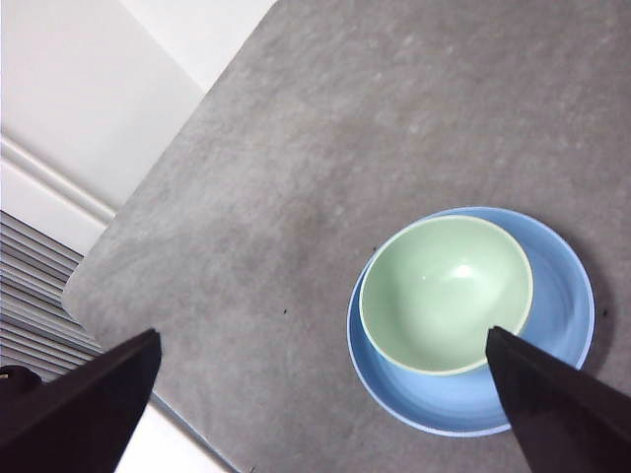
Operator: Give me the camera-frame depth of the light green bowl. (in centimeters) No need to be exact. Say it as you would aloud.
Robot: Forty-one centimetres.
